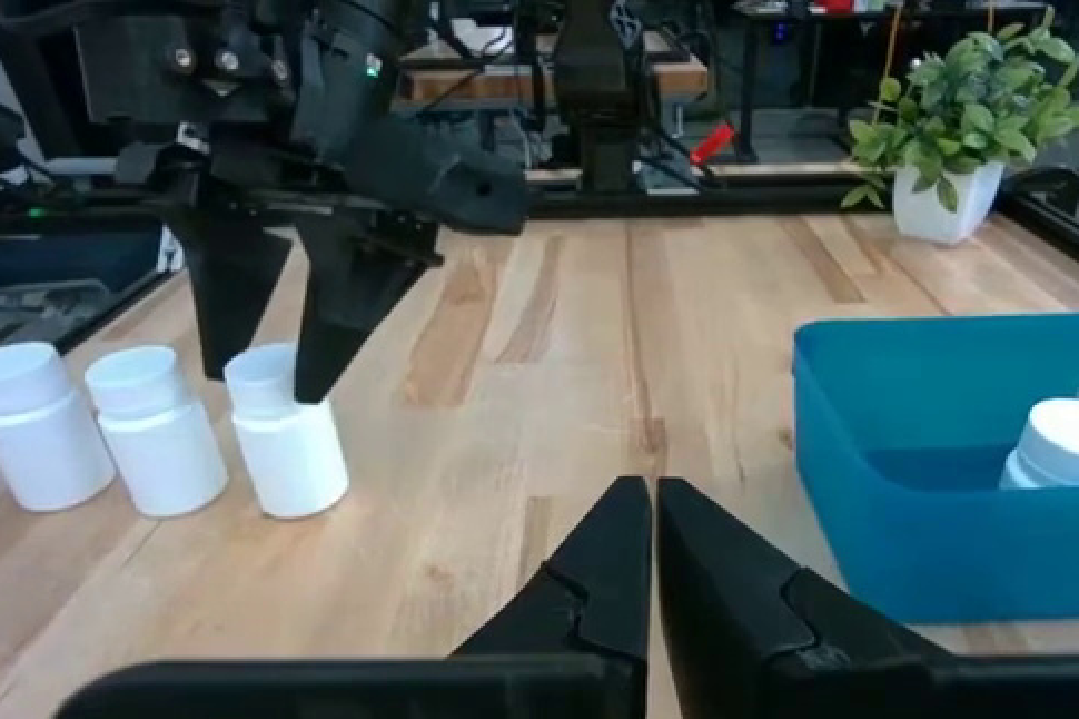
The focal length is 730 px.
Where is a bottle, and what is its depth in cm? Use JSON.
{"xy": [152, 419], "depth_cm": 30.8}
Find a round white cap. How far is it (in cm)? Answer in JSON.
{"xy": [14, 381], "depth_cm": 30.6}
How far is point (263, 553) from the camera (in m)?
0.310
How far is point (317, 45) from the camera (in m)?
0.269
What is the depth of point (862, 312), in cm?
50.4
